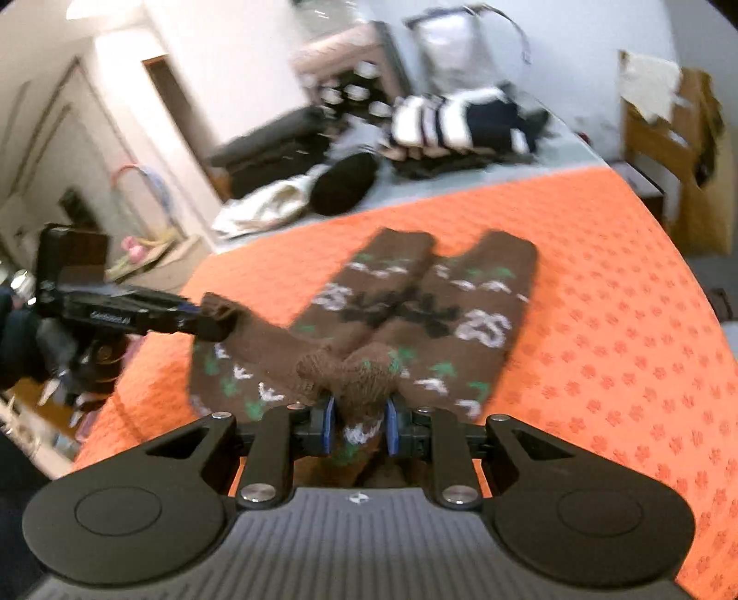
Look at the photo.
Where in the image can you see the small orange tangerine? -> Not found.
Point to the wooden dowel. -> Not in this picture.
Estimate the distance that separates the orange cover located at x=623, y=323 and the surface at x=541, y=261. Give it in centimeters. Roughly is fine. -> 11
